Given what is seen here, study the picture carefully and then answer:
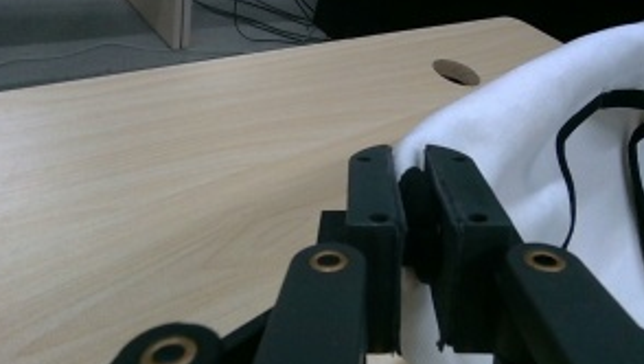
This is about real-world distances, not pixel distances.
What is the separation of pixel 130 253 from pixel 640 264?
259mm

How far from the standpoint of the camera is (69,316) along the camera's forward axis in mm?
199

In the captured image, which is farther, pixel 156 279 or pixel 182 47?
pixel 182 47

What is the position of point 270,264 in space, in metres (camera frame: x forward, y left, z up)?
(0.236, 0.024, -0.039)

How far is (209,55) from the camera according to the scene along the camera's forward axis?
64.39 inches

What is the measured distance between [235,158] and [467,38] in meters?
0.355

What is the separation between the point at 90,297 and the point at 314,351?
0.179m

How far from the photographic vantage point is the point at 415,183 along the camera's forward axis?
98mm

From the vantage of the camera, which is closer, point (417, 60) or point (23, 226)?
point (23, 226)

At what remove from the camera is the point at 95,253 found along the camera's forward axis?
0.727ft

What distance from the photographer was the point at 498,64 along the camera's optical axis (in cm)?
48.6

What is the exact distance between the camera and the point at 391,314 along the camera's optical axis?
79 millimetres

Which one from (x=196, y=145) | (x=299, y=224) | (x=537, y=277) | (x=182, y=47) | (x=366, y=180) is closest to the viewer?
(x=537, y=277)

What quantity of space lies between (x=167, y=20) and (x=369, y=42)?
131.8 cm

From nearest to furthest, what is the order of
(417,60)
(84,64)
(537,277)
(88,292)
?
(537,277) → (88,292) → (417,60) → (84,64)

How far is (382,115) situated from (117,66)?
1369 millimetres

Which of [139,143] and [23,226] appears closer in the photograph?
[23,226]

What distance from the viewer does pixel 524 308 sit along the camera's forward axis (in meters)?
0.062

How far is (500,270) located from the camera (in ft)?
0.237

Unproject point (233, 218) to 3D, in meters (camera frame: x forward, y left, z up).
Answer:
(0.254, 0.045, -0.018)

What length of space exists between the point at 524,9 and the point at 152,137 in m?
1.108

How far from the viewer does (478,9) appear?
4.019ft

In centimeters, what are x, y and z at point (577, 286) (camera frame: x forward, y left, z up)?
(6.2, -3.5, -1.4)
